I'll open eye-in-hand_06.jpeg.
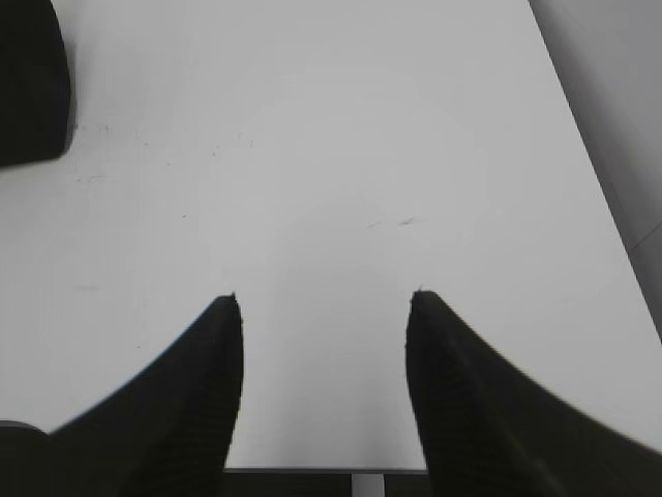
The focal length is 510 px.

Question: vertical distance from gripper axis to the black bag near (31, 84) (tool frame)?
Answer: In the end effector frame, the vertical misalignment between the approach axis and the black bag near (31, 84) is 1.5 centimetres up.

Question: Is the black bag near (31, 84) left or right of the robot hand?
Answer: With respect to the fingers, the black bag near (31, 84) is located on the left.

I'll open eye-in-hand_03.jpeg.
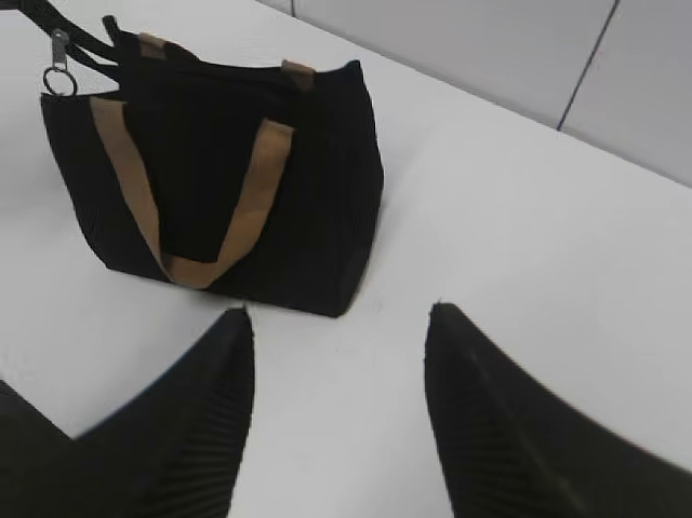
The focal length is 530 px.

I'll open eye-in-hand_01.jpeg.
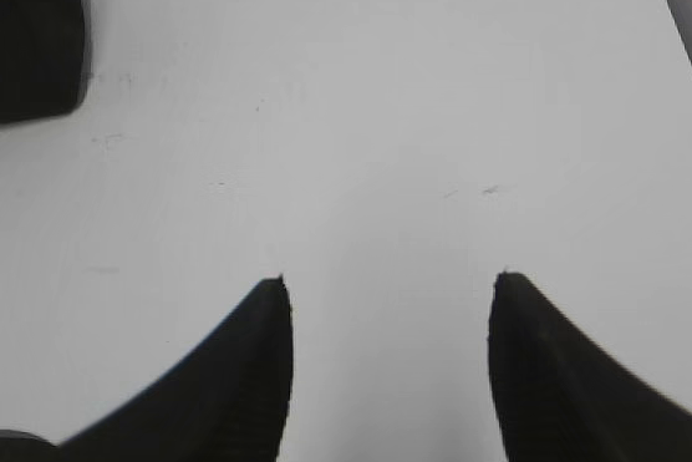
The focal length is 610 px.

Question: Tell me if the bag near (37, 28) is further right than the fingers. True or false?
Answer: False

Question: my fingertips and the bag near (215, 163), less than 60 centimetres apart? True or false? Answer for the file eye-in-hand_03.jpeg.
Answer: True

